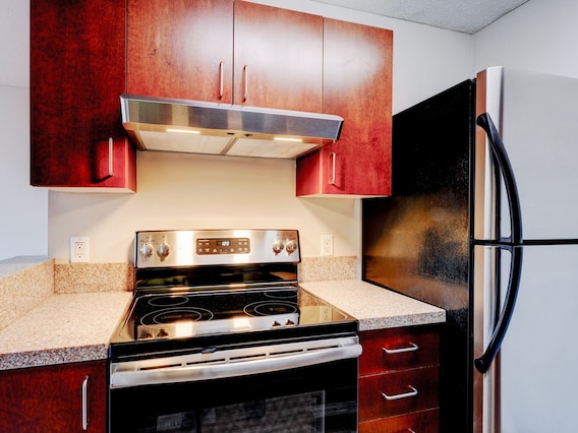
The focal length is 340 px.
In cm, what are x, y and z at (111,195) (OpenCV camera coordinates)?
(-84, -10, 159)

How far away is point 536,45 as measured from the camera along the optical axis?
1904mm

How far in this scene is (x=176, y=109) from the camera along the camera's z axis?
113 centimetres

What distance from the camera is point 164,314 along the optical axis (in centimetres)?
129

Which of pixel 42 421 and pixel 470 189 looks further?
pixel 470 189

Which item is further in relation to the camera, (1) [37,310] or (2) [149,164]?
(2) [149,164]

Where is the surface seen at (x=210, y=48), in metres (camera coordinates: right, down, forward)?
(-0.31, -0.67, 1.34)

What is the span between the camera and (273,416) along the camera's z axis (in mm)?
1126

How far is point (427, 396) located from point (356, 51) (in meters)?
1.49

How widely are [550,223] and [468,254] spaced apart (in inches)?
12.0

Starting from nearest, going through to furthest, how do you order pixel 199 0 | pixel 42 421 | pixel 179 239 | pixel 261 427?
pixel 42 421 < pixel 261 427 < pixel 199 0 < pixel 179 239

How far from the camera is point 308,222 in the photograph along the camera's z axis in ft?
6.23

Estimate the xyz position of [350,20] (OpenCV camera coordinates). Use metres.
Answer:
(0.35, -1.12, 1.97)

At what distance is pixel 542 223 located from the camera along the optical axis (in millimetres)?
1267

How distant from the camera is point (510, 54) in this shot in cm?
203

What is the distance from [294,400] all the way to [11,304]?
3.30 ft

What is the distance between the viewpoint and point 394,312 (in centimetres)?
135

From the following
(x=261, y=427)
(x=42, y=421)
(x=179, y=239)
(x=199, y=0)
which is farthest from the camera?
(x=179, y=239)

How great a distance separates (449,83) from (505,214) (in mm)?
1291

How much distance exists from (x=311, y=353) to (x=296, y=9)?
5.71ft

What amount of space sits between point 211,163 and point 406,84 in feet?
4.16

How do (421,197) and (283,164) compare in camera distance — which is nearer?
(421,197)

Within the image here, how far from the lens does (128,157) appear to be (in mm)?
1342
